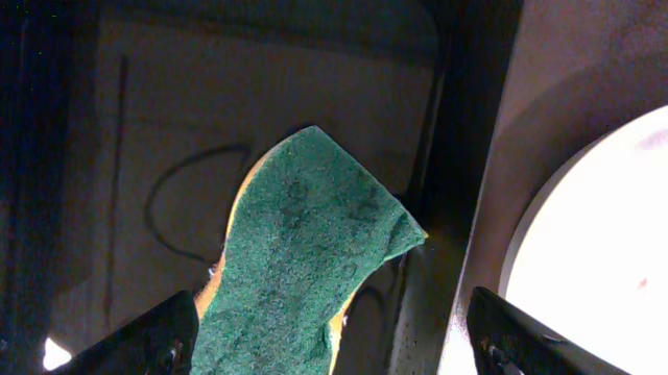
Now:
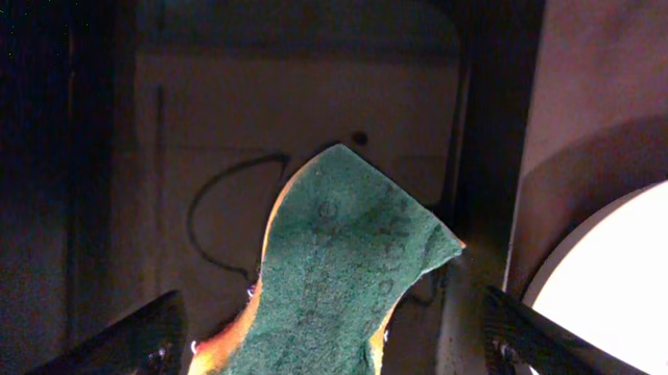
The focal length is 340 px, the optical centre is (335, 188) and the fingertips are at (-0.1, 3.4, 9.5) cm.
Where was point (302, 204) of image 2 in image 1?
[271, 183]
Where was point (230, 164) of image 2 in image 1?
[194, 150]
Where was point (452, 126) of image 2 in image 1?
[423, 123]
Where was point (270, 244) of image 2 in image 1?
[237, 220]
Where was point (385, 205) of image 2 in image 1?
[355, 190]
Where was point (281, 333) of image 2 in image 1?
[241, 312]
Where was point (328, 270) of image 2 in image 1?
[293, 251]
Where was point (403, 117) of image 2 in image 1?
[377, 110]
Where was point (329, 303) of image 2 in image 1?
[292, 284]
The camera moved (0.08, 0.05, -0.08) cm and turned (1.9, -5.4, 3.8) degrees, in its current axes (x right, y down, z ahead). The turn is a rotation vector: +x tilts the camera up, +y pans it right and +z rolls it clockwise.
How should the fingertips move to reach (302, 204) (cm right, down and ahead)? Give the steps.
Same point in image 1: (271, 183)
Lens distortion: small
Corrected for the turn = (271, 183) rotated by (-1.9, 5.4, -3.8) degrees = (304, 197)
Disparity in y = 197 - 204 = -7 px, too small to triangulate
Estimated depth: about 13.1 cm
Right of the camera = (x - centre x) * depth / focal length = (302 - 335) * 13.1 / 340 = -1.3 cm
Down from the camera = (y - centre y) * depth / focal length = (204 - 188) * 13.1 / 340 = 0.6 cm
From the fingertips = (right, down, depth) - fingertips = (-1.3, 0.6, 13.1) - (-0.1, 3.4, 9.5) = (-1.2, -2.8, 3.6) cm
Would closing now pinch that exact spot? no
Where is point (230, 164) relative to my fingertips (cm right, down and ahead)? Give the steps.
Same point in image 1: (194, 150)
Lens distortion: small
Corrected for the turn = (194, 150) rotated by (-1.9, 5.4, -3.8) degrees = (229, 170)
Disparity in y = 170 - 164 = 6 px, too small to triangulate
Estimated depth: about 15.4 cm
Right of the camera = (x - centre x) * depth / focal length = (230 - 335) * 15.4 / 340 = -4.8 cm
Down from the camera = (y - centre y) * depth / focal length = (164 - 188) * 15.4 / 340 = -1.1 cm
From the fingertips = (right, down, depth) - fingertips = (-4.8, -1.1, 15.4) - (-0.1, 3.4, 9.5) = (-4.7, -4.5, 5.9) cm
Would closing now pinch that exact spot? no
